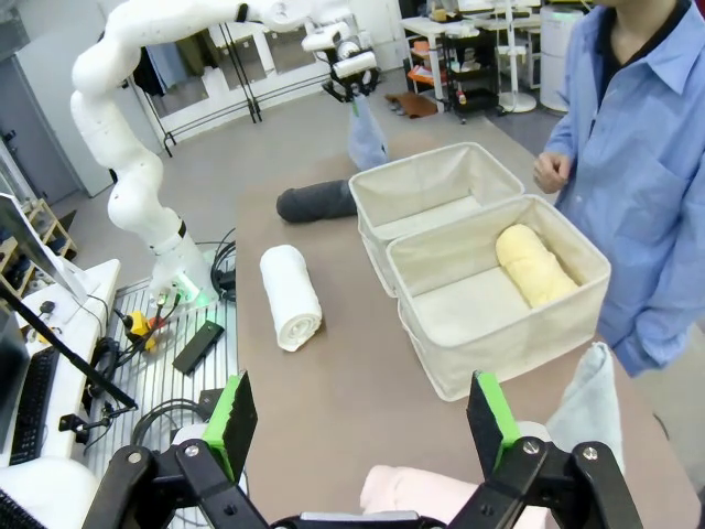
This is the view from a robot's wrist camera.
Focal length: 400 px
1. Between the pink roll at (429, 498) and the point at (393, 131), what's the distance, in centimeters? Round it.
305 centimeters
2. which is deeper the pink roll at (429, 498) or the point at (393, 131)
the point at (393, 131)
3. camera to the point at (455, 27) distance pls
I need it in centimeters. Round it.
264 centimeters
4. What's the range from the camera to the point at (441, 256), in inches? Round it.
26 inches
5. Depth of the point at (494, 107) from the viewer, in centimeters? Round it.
298 centimeters
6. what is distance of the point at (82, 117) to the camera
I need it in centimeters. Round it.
68 centimeters
